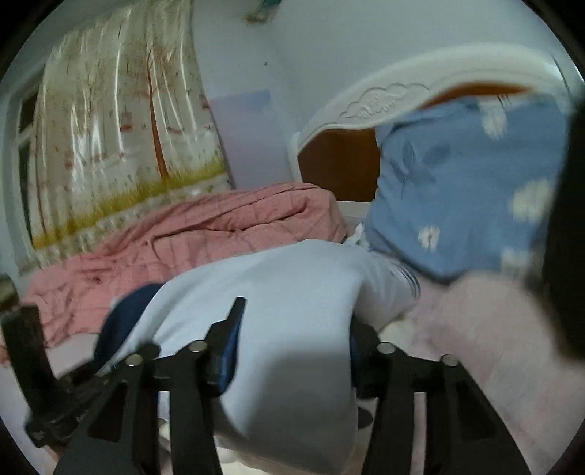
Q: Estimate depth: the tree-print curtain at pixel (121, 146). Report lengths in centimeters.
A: 79.0 cm or so.
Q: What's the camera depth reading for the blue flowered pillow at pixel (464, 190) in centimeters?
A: 32.7 cm, roughly.
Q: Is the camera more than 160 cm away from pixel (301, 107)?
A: No
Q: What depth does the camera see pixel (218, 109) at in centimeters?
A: 105.4 cm.
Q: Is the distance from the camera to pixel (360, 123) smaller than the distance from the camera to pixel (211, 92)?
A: Yes
